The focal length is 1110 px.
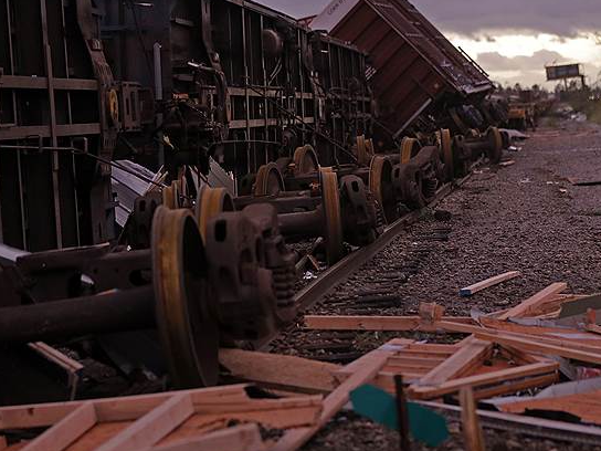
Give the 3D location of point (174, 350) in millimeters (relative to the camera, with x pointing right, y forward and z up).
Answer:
(-555, 4899, -550)

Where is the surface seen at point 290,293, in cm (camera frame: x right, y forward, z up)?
(-5, 562, -34)

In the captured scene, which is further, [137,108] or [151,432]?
[137,108]

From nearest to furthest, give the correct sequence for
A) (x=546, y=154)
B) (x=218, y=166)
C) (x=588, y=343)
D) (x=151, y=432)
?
(x=151, y=432)
(x=588, y=343)
(x=218, y=166)
(x=546, y=154)

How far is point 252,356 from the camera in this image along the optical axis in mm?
5855

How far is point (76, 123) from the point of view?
32.2ft

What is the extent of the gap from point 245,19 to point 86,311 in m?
10.6

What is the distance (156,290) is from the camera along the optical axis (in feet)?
15.8

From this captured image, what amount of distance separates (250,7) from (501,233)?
4977mm

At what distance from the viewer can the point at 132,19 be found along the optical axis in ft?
40.6

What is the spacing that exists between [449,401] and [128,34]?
8.26 meters

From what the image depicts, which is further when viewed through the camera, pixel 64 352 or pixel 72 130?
pixel 72 130

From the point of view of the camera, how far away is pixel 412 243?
12544 mm

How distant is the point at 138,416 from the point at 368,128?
67.1 ft

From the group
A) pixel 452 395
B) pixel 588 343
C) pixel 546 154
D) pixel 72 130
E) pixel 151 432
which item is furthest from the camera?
pixel 546 154

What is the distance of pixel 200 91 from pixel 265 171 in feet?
4.29

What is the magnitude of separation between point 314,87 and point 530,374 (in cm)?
1444

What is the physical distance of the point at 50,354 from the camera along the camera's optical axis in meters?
5.49

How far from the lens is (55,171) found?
9.20 metres

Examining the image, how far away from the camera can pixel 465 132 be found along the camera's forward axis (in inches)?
1082

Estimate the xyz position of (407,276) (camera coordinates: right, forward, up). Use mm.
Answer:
(956, 9988, -460)

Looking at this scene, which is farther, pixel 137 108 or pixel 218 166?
pixel 218 166

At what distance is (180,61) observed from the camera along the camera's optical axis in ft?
40.9
